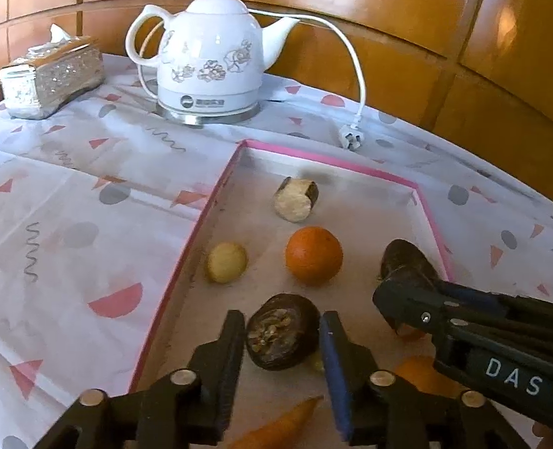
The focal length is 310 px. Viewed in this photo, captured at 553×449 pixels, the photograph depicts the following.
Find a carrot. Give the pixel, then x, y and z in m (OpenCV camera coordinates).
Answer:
[270,437], at (-0.003, 0.096, 0.114)

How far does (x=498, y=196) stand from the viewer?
1.333ft

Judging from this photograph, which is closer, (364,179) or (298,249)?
(298,249)

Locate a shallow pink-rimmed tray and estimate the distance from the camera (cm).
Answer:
(317, 160), 29.9 cm

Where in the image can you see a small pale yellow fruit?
(227,263)

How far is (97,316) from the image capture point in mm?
162

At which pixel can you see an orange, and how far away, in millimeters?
[314,255], 190 millimeters

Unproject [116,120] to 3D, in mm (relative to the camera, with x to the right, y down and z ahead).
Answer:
(-209, -138, 346)

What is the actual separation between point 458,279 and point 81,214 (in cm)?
34.5

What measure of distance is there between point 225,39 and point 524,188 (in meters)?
0.561

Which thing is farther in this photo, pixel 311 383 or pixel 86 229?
pixel 86 229

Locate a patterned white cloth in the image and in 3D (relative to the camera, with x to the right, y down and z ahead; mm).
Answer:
[33, 215], at (-220, -11, 214)

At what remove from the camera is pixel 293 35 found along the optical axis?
436 mm

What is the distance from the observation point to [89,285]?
0.178 m

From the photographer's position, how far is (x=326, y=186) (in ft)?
1.000

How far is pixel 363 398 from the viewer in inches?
2.73

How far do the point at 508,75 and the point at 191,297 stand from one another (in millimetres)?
560

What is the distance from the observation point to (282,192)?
0.241 metres

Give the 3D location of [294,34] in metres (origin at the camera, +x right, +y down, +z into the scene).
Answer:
(0.028, -0.313, 0.435)

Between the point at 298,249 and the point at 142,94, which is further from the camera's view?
the point at 142,94

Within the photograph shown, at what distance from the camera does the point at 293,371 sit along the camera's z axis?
16.0 cm

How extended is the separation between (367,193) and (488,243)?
6.81 inches
